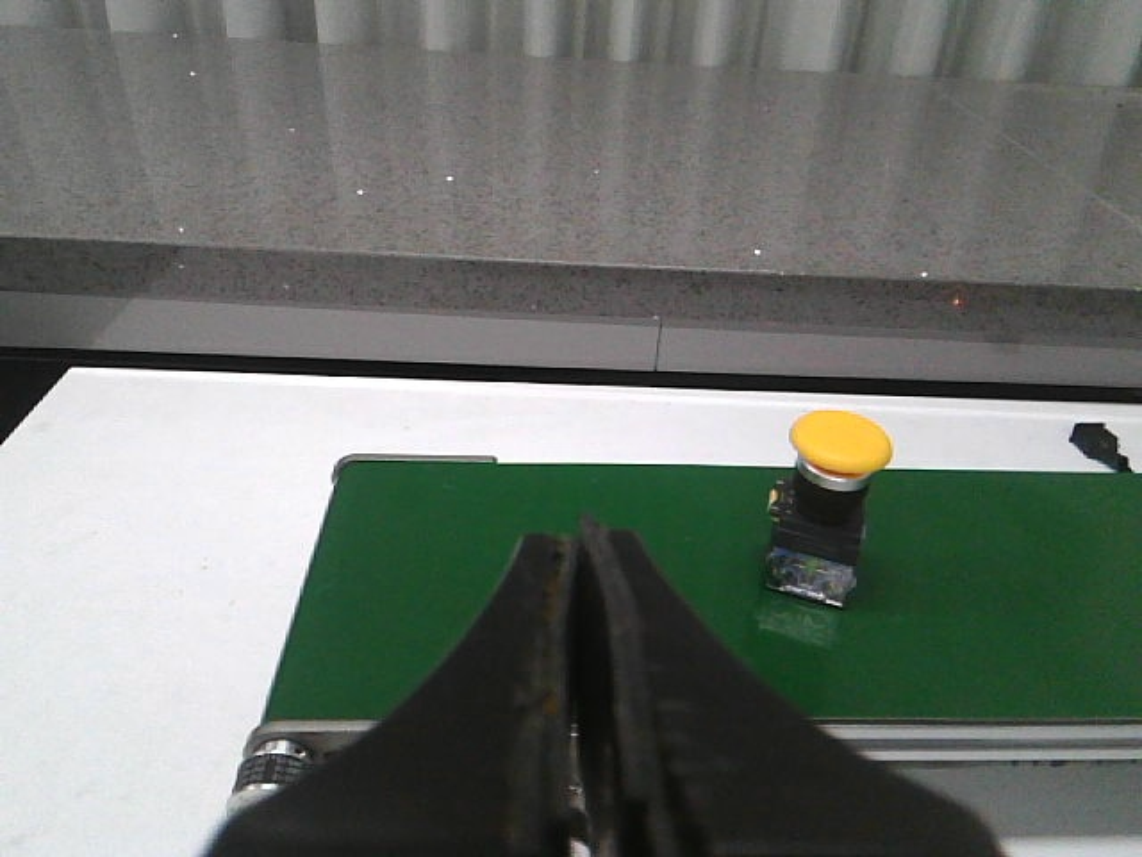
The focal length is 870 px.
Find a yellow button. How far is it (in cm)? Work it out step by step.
Position in the image: (839, 441)
Edge pixels: (793, 442), (891, 442)
Apparent size = 891 - 793 = 98 px
Physical size ≈ 3.7 cm
Depth = focal length · physical size / apparent size = 870 · 3.7 / 98 = 32.8 cm
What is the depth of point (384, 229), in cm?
61.1
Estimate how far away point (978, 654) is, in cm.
34.8
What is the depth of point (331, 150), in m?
0.755
